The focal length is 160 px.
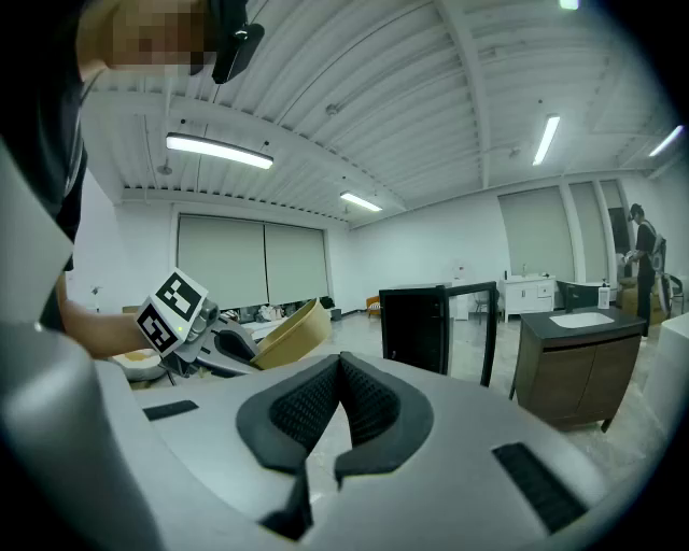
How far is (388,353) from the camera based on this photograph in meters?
0.955

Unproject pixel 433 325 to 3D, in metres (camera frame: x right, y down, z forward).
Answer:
(0.497, 0.298, 0.831)

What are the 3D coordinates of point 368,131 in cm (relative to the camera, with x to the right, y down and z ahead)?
(29.3, -175.8, 164.3)

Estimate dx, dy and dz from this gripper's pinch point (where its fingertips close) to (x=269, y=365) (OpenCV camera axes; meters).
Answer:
(-0.105, 0.084, 0.103)

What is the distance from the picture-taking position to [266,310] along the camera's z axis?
3.210m

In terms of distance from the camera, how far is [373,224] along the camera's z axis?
15.102 feet

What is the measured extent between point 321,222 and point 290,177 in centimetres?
197.8

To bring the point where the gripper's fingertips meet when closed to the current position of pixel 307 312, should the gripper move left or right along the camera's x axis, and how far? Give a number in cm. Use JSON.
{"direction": "left", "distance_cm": 7.2}

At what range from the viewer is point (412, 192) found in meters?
3.327

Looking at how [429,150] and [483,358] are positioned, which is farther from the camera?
[429,150]

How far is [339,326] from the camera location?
3778 mm

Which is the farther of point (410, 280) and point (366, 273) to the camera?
point (366, 273)

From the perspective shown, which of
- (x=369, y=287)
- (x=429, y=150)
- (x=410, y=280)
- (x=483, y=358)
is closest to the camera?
(x=483, y=358)

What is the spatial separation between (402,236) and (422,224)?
0.597 metres

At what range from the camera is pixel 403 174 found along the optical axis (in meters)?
2.653

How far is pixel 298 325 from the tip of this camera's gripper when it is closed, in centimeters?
12.0

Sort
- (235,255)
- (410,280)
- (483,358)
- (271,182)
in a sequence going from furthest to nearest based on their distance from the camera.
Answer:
1. (410,280)
2. (235,255)
3. (271,182)
4. (483,358)

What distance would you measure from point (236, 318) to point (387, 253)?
12.391 feet

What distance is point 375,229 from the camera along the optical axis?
14.955ft

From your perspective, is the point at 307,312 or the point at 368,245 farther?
the point at 368,245

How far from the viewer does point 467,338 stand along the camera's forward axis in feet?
2.453

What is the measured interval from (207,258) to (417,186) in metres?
4.507

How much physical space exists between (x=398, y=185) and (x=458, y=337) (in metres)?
3.181

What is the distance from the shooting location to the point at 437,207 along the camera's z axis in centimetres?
339.2

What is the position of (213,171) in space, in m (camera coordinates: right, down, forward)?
(-1.966, -1.517, 1.805)

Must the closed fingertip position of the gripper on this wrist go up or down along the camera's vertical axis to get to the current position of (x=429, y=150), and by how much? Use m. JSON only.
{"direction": "up", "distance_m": 1.898}

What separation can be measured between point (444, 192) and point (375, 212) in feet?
6.273
